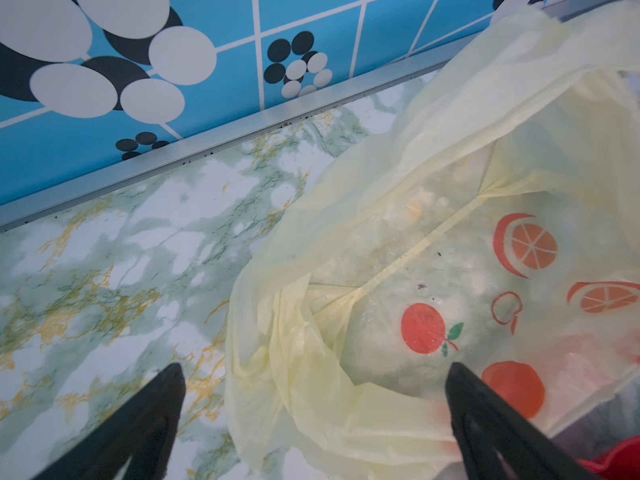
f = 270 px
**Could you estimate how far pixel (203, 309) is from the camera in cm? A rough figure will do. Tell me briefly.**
The z-distance from the camera to pixel (203, 309) is 26 cm.

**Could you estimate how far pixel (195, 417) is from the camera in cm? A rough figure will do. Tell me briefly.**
The z-distance from the camera to pixel (195, 417) is 24 cm.

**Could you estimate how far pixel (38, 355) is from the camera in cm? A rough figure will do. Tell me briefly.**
The z-distance from the camera to pixel (38, 355) is 24 cm.

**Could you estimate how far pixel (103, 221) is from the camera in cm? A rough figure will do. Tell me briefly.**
The z-distance from the camera to pixel (103, 221) is 26 cm.

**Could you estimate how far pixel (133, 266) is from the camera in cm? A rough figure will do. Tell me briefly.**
The z-distance from the camera to pixel (133, 266) is 26 cm.

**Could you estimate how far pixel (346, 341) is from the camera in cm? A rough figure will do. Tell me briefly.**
The z-distance from the camera to pixel (346, 341) is 26 cm.

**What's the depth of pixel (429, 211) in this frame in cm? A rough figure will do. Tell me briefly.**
The depth of pixel (429, 211) is 29 cm.

